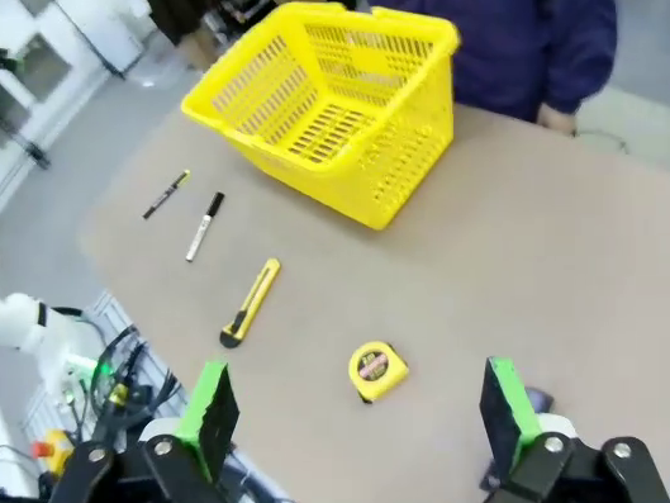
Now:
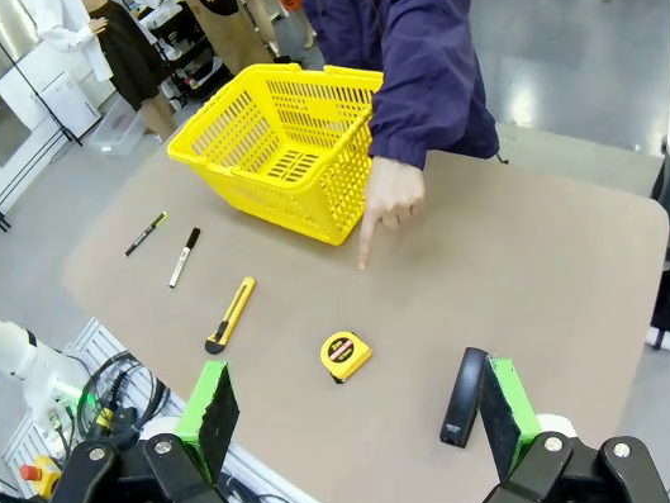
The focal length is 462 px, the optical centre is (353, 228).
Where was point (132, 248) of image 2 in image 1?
[150, 211]
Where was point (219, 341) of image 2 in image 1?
[235, 334]
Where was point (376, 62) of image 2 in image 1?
[438, 10]
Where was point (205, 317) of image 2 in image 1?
[223, 301]
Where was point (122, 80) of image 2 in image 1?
[160, 15]
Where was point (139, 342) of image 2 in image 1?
[150, 325]
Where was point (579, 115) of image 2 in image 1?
[650, 75]
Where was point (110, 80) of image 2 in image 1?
[149, 15]
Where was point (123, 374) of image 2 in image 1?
[140, 346]
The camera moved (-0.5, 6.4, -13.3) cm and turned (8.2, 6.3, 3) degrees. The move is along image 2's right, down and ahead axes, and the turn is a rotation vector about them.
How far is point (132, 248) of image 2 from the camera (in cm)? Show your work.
Same point in image 1: (150, 211)
Lens distortion: too large to triangulate
Depth by eye ≈ 94.1 cm
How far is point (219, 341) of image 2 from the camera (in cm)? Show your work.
Same point in image 1: (235, 334)
Lens distortion: small
Corrected for the turn = (235, 334) rotated by (-8.2, -6.3, -3) degrees = (180, 420)
Shift in y = 420 - 341 = 79 px
Pixels from centre = 420 - 228 = 192 px
Depth = (focal length * move down - pixels from centre * move ahead) / shift = (462 * 6.4 - 192 * (-13.3)) / 79 = (2956.8 - (-2553.6)) / 79 = 5510.4 / 79 = 69.8 cm
